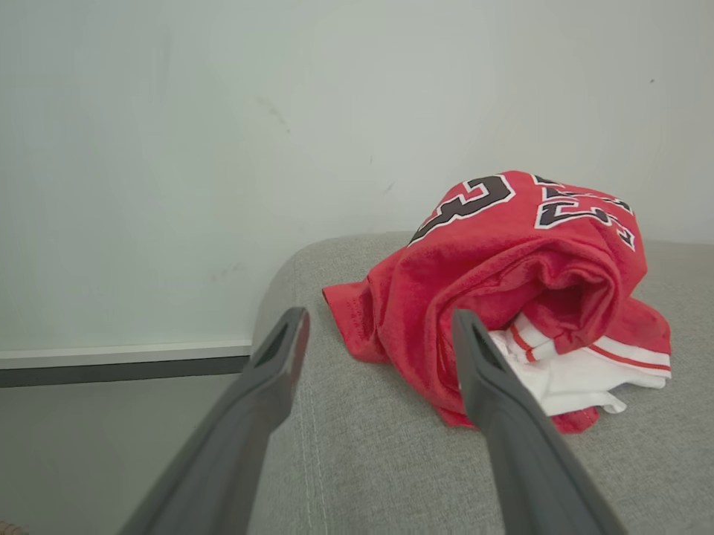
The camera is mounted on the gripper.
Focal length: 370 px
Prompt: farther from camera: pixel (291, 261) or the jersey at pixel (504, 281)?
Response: Pixel (291, 261)

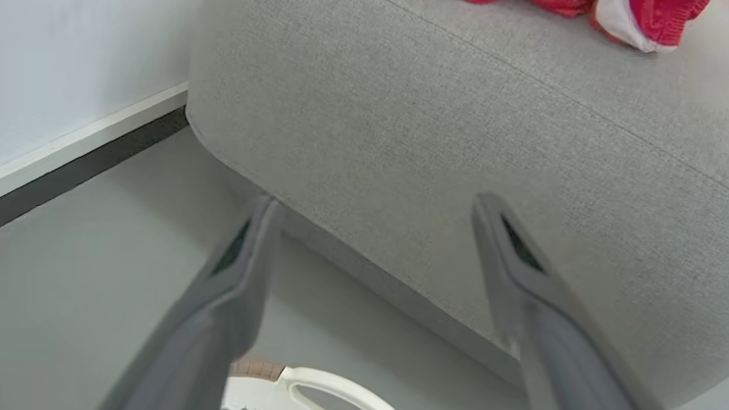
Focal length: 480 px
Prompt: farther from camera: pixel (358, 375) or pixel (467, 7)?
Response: Pixel (358, 375)

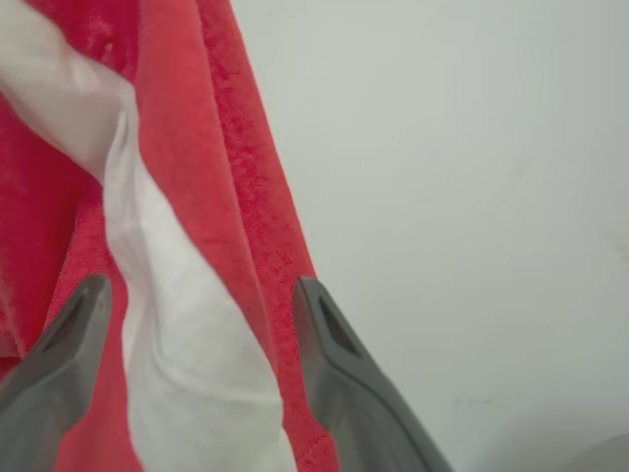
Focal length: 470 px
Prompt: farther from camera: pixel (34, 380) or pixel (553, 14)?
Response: Pixel (553, 14)

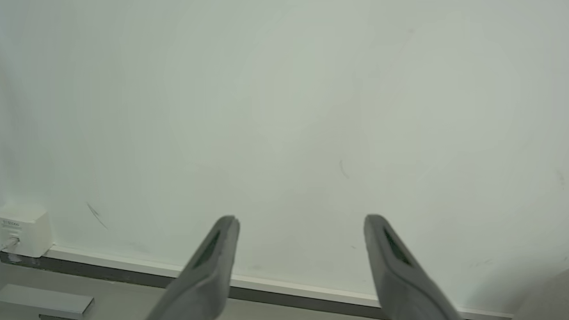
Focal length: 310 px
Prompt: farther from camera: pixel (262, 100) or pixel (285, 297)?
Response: Pixel (285, 297)

